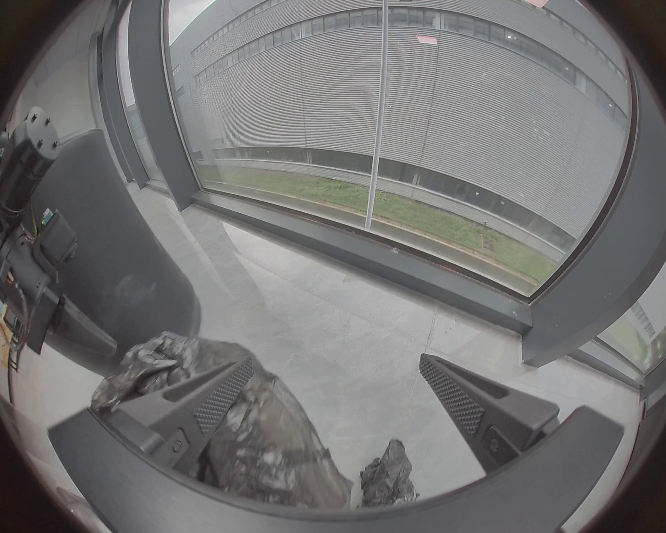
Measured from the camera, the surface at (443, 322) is 352 mm away.
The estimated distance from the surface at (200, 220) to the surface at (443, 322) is 915 mm.
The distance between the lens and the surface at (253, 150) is 463 mm.
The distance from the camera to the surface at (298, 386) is 288 mm.
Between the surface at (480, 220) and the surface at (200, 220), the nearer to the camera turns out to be the surface at (480, 220).
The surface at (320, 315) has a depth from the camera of 377 mm.
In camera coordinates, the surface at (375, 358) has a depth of 316 mm.
